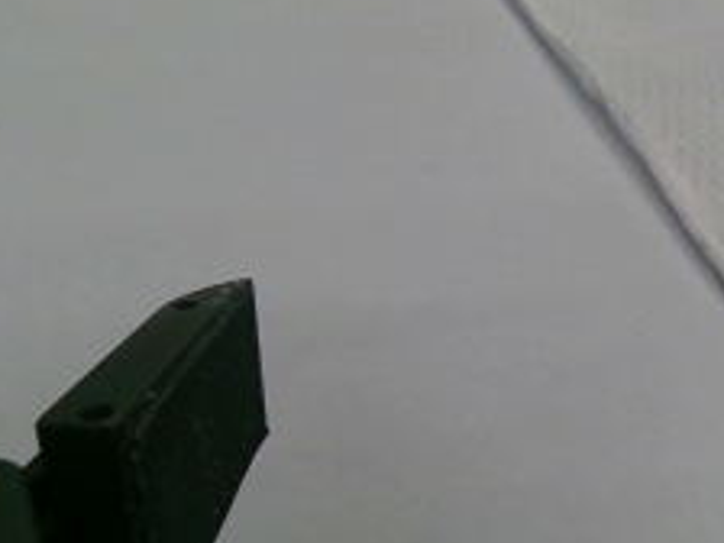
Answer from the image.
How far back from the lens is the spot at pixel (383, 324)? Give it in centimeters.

Its depth is about 20.2cm.

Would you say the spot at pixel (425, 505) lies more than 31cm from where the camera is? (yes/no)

No

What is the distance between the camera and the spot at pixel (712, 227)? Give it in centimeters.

Its depth is about 24.1cm.

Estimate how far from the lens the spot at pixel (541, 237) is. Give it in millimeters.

About 233mm.

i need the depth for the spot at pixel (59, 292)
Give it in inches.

Around 8.0in.

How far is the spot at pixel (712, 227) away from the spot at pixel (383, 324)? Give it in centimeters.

Best guess: 13.1cm.

